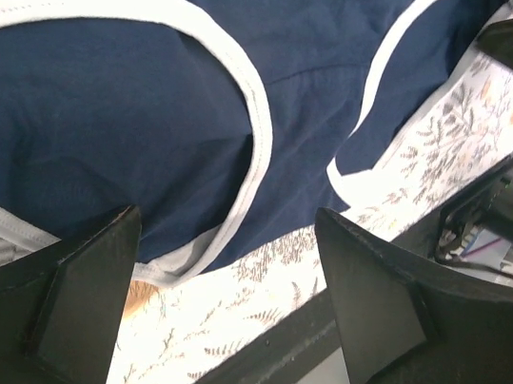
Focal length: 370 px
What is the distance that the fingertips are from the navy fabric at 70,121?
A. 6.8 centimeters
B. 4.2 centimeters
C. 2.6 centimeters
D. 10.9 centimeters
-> A.
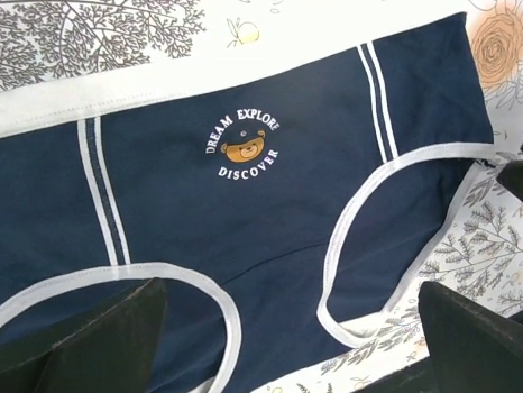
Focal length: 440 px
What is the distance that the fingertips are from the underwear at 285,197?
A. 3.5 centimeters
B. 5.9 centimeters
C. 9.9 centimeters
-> C.
